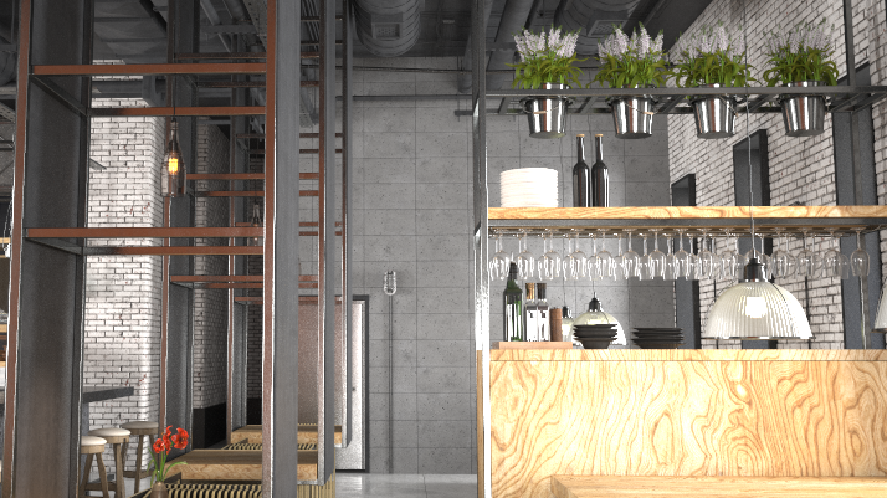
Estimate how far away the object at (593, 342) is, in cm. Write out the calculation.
Edge pixels: (575, 340), (615, 339)
True size ≈ 23.0 cm
Apparent size = √((615 − 575)² + (340 − 339)²) = 40 px
Focal length ≈ 1100 px
Distance from the camera = focal length × true size ÷ apparent size = 1100 × 23.0 ÷ 40 = 632.5 cm
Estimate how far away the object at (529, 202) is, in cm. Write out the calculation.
Edge pixels: (500, 202), (557, 202)
True size ≈ 33.6 cm
Apparent size = 557 − 500 = 57 px
Distance from the camera = focal length × true size ÷ apparent size = 1100 × 33.6 ÷ 57 = 648.4 cm
